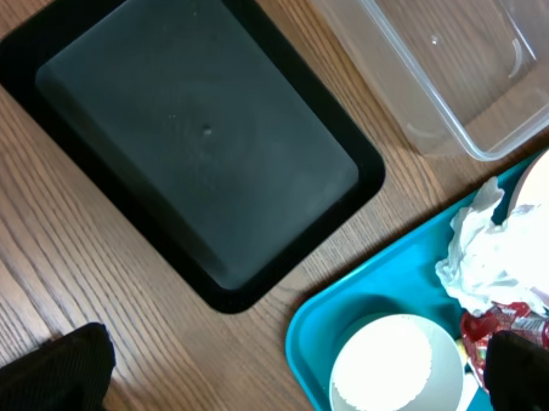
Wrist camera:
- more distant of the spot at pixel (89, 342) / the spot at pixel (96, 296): The spot at pixel (96, 296)
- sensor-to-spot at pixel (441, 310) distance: 14.7 inches
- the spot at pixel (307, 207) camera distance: 14.1 inches
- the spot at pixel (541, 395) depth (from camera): 2.8 inches
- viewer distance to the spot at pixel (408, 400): 14.4 inches
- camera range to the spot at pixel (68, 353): 3.2 inches
